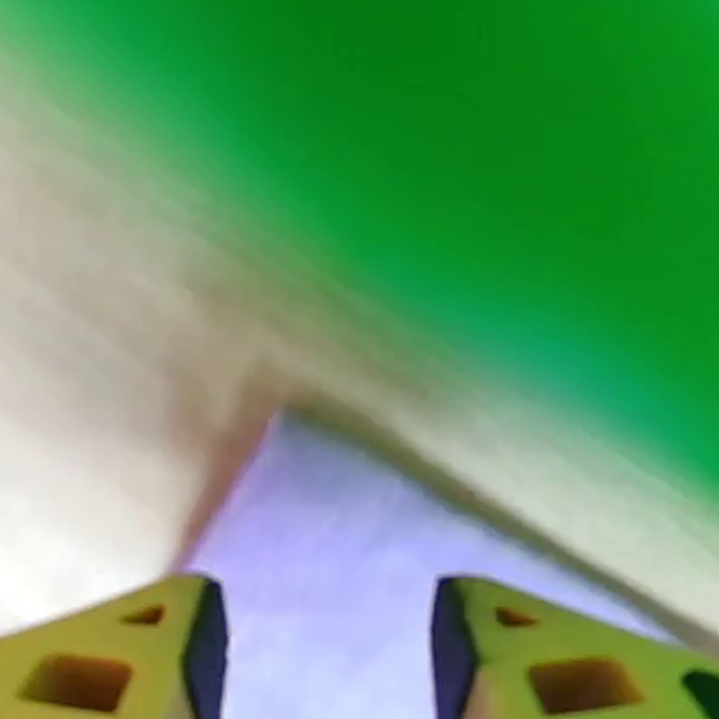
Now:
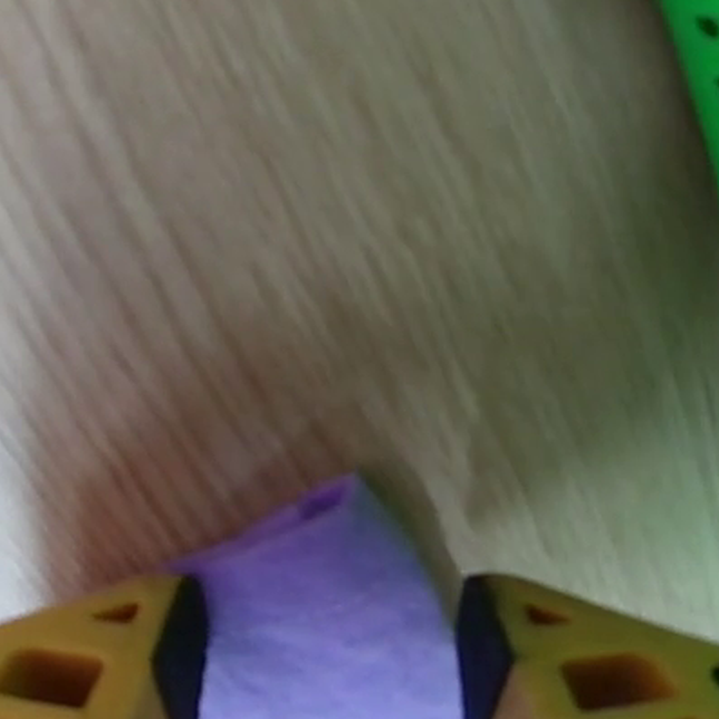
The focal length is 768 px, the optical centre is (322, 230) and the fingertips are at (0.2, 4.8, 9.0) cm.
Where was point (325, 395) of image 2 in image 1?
[233, 358]
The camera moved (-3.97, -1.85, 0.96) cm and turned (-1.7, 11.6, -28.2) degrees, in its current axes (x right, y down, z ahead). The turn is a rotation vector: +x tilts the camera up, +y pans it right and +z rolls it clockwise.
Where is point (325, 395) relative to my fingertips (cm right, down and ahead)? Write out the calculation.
Same point in image 1: (233, 358)
Lens distortion: small
With the camera's turn undone = (233, 358) rotated by (1.7, -11.6, 28.2) degrees = (28, 243)
Disparity in x = 28 - 325 = -297 px
Pixels from centre = 28 - 322 = -294 px
Depth = (focal length * move right - pixels from centre * move ahead) / disparity = (768 * (-3.97) - (-294) * 0.96) / (-297) = (-3048.96 - (-282.24)) / (-297) = -2766.72 / (-297) = 9.3 cm
Right of the camera = (x - centre x) * depth / focal length = (325 - 322) * 9.3 / 768 = 0.0 cm
Down from the camera = (y - centre y) * depth / focal length = (395 - 230) * 9.3 / 768 = 2.0 cm
Offset = (right, down, depth) - fingertips = (0.0, 2.0, 9.3) - (0.2, 4.8, 9.0) = (-0.2, -2.8, 0.3) cm
Between the fingers? no
